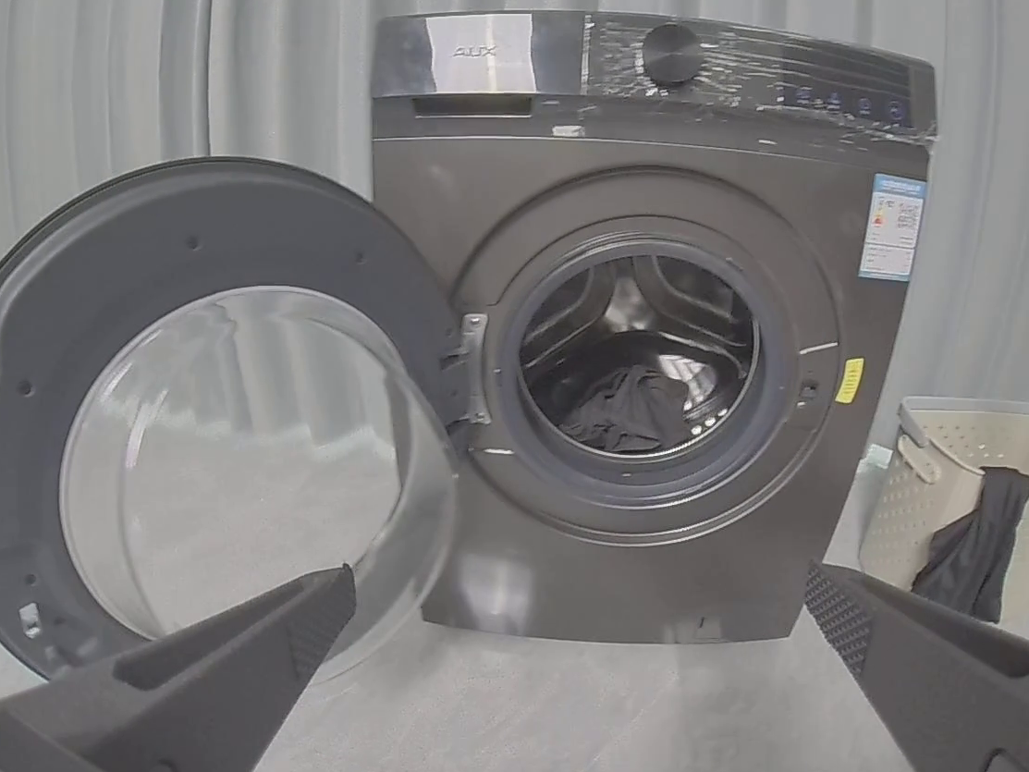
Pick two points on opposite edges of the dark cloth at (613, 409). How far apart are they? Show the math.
True size ≈ 17.3 cm
Endpoints: (571, 409), (683, 409)
Size in the image = 683 - 571 = 112 px
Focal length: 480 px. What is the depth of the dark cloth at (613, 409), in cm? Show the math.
Distance = focal length · true size / size in the image = 480 · 17.3 / 112 = 74.1 cm
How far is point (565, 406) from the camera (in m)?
0.765
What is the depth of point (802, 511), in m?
0.566
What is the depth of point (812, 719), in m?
0.526
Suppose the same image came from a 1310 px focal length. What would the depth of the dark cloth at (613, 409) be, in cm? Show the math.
Distance = focal length · true size / size in the image = 1310 · 17.3 / 112 = 202.3 cm
